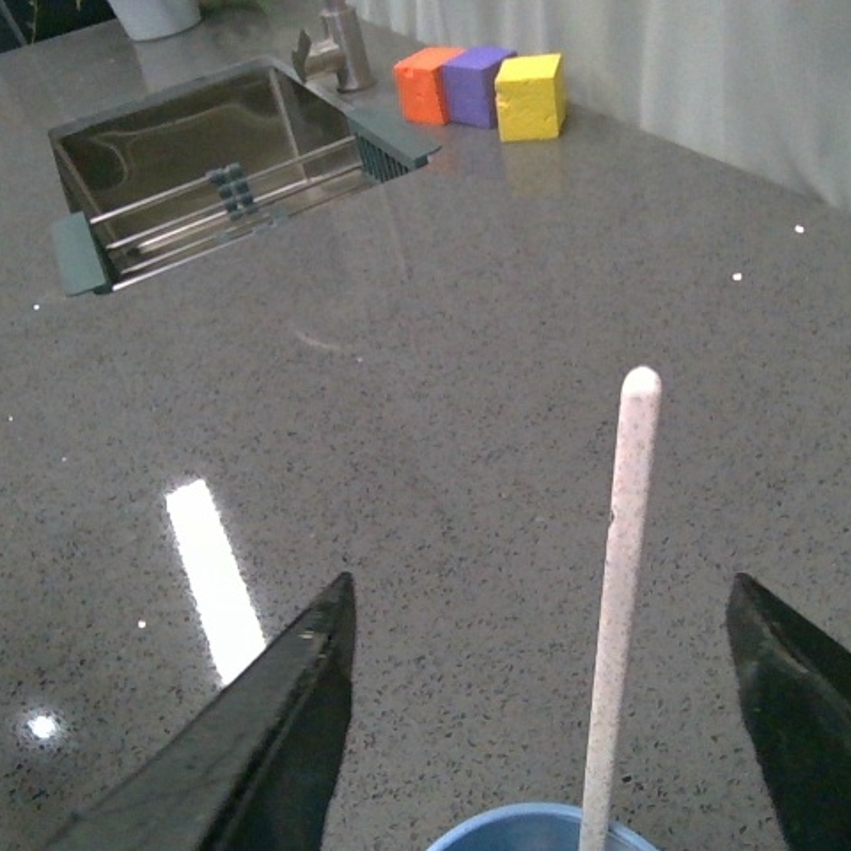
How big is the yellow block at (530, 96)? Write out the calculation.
Physical size: about 8.1 cm
Opposite edges: (527, 57), (534, 139)
Apparent size = sqrt((534 - 527)^2 + (139 - 57)^2) = 82 px
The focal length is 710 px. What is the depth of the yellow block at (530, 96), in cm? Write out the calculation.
Distance = focal length * physical size / apparent size = 710 * 8.1 / 82 = 70.1 cm
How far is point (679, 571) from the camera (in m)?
0.337
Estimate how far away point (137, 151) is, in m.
1.039
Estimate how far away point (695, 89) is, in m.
0.634
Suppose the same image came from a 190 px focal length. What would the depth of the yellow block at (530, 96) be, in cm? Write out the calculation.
Distance = focal length * physical size / apparent size = 190 * 8.1 / 82 = 18.8 cm
